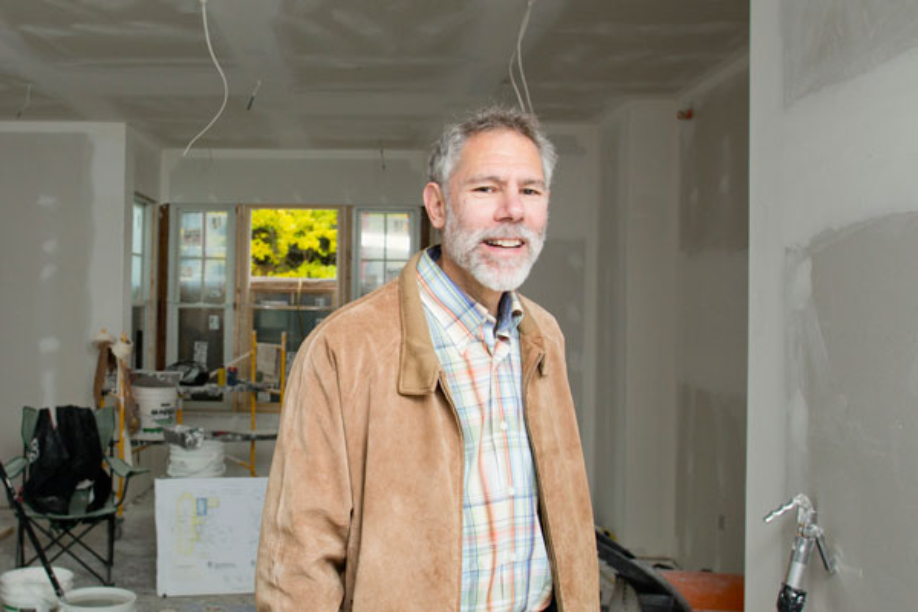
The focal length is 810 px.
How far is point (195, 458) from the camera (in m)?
4.621
